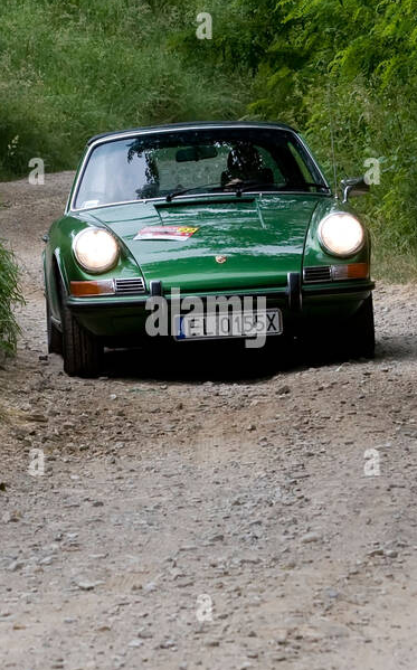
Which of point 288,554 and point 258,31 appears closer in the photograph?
point 288,554

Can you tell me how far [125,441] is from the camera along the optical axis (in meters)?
16.5

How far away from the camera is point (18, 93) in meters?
53.0

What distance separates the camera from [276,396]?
57.5 ft

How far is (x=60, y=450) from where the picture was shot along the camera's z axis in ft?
53.5

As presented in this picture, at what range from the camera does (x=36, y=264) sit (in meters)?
35.3

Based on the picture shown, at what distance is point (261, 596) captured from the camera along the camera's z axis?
434 inches

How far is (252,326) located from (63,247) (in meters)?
1.42

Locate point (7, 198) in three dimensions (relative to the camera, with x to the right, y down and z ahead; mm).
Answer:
(-2736, -1854, 44458)

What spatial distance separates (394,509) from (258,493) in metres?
0.94

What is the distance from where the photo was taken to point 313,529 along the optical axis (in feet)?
41.6

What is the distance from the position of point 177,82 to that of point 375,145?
90.3 feet

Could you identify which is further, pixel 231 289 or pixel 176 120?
pixel 176 120

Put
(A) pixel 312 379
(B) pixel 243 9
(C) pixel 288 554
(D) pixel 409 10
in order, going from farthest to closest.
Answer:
1. (B) pixel 243 9
2. (D) pixel 409 10
3. (A) pixel 312 379
4. (C) pixel 288 554

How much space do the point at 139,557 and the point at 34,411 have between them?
18.7 ft

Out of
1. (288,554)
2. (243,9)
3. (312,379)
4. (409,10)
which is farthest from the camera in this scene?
(243,9)

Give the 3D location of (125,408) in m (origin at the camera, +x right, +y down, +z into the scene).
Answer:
(-0.45, 0.40, 17.84)

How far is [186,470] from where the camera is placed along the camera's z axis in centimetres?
1499

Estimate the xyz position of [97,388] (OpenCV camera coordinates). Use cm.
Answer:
(-65, 31, 1914)

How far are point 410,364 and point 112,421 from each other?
2867mm

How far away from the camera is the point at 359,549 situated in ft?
39.5

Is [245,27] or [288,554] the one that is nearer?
[288,554]

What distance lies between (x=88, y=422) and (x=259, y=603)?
6.68 metres
